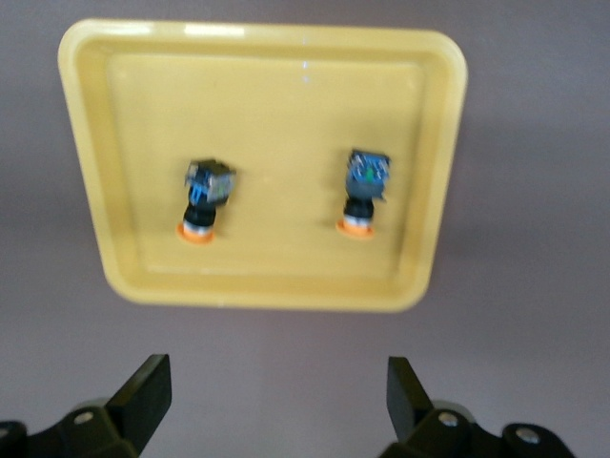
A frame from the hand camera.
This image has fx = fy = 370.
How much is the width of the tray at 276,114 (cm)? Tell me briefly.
33.8 cm wide.

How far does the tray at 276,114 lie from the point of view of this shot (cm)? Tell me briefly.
About 33.9 cm from the camera.

